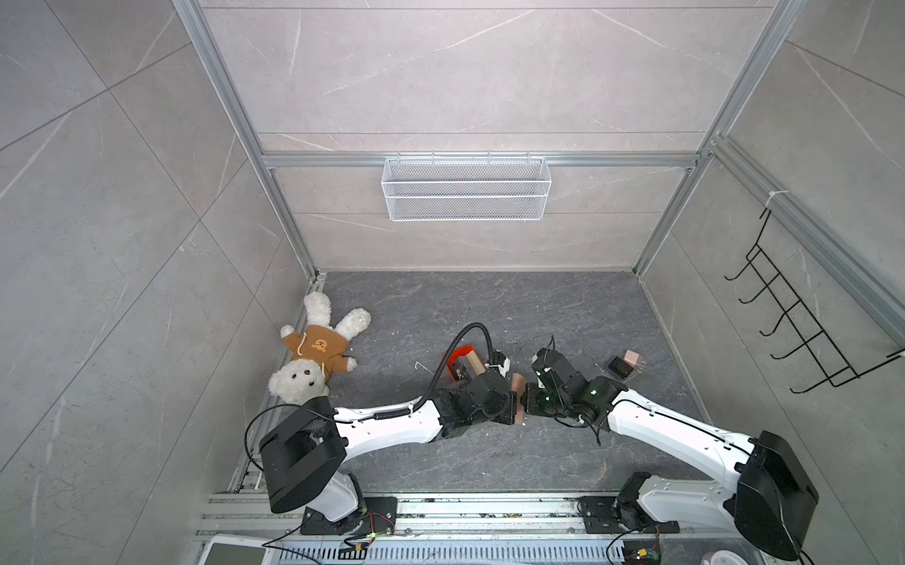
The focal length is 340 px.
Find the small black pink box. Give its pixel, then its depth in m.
(621, 367), 0.960 m
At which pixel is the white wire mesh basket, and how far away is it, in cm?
(515, 199), 100.5 cm
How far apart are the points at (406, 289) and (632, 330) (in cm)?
74.7
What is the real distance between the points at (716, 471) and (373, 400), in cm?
74.4
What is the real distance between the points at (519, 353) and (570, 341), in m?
0.163
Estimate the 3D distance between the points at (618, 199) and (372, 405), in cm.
94.6
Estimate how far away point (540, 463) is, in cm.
82.7
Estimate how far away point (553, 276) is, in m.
1.216
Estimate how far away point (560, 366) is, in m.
0.638
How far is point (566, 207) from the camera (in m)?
1.057
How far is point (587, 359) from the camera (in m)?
1.006
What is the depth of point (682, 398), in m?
0.931
